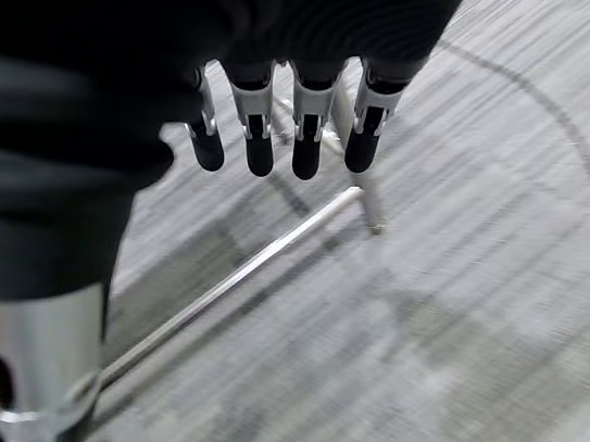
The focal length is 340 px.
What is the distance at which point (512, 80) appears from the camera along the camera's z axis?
2.196ft

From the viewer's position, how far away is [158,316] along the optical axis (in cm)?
67.2

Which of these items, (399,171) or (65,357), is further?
(399,171)

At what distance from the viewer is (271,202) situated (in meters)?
0.715

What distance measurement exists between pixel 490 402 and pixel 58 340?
20.60 inches

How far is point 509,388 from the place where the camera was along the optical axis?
0.447m

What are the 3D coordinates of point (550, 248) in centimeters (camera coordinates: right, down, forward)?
(36.6, 4.0, 51.0)

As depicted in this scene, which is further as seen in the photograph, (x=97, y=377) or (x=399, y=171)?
(x=399, y=171)

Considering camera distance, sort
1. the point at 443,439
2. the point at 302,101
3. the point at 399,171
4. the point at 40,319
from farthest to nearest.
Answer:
the point at 399,171 → the point at 443,439 → the point at 302,101 → the point at 40,319

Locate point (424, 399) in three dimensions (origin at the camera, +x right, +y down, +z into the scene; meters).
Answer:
(0.175, 0.242, 0.469)

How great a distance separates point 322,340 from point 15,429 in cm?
50.0

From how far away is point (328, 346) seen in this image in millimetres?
536

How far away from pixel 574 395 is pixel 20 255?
0.572 metres

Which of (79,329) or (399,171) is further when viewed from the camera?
(399,171)

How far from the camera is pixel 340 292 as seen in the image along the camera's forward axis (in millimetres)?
570

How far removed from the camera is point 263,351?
56.3 cm

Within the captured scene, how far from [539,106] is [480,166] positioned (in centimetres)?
15.5

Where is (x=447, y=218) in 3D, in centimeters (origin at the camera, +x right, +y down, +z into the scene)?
(24.8, -0.3, 57.5)

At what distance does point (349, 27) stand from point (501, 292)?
20.92 inches

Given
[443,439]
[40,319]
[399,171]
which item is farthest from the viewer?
[399,171]

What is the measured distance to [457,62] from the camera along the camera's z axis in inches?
28.86

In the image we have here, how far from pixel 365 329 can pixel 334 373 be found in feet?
0.266

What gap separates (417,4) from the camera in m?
0.070
